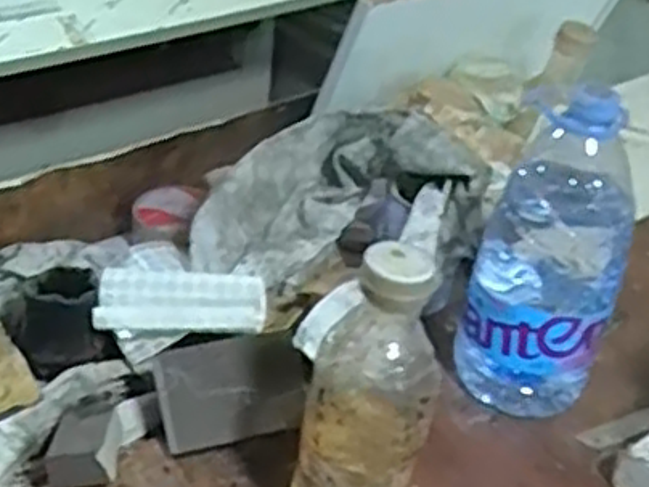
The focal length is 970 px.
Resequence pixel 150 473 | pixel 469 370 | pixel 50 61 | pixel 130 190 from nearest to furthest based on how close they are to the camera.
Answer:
pixel 150 473
pixel 469 370
pixel 130 190
pixel 50 61

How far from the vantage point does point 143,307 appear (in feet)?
2.310

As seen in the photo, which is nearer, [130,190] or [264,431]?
[264,431]

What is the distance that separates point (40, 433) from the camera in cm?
66.0

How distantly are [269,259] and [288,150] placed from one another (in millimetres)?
100

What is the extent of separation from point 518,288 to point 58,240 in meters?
0.377

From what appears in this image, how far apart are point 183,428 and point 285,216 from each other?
229mm

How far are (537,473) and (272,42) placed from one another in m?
1.254

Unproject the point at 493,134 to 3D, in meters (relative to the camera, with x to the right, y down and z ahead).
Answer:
(0.164, -0.106, 0.949)

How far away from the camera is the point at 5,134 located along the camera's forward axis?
5.224 feet

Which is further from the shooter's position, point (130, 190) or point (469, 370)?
point (130, 190)

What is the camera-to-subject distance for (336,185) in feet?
2.729

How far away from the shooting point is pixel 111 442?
25.12 inches

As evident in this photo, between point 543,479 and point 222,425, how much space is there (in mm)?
231

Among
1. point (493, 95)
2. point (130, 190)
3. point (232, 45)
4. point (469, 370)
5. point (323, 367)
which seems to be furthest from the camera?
point (232, 45)

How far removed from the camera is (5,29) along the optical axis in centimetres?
113.8

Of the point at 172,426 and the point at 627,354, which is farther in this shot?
the point at 627,354

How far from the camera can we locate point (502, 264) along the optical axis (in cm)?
69.3

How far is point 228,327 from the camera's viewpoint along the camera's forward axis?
0.687 meters

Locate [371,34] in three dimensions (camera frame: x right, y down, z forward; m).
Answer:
(0.041, -0.181, 0.844)

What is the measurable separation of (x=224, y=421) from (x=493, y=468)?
196mm

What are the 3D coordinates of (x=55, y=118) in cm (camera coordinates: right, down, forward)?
(-46.5, -21.7, 165.8)

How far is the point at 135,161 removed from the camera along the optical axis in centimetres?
83.7
